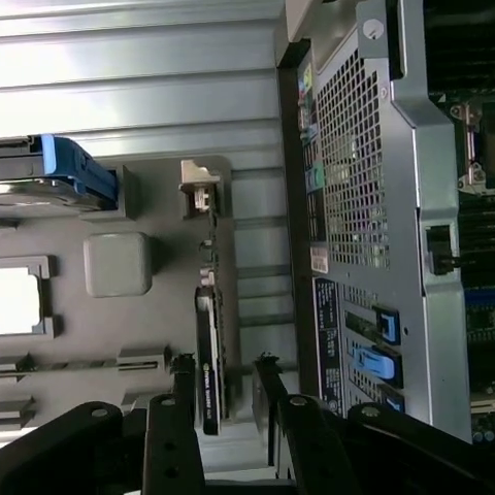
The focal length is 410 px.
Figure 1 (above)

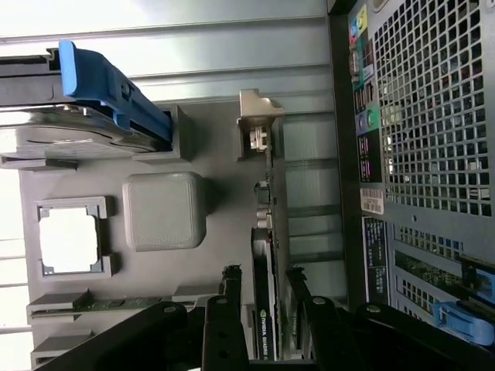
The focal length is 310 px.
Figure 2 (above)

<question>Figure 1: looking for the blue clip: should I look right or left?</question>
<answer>Right</answer>
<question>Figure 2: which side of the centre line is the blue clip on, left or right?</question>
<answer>Left</answer>
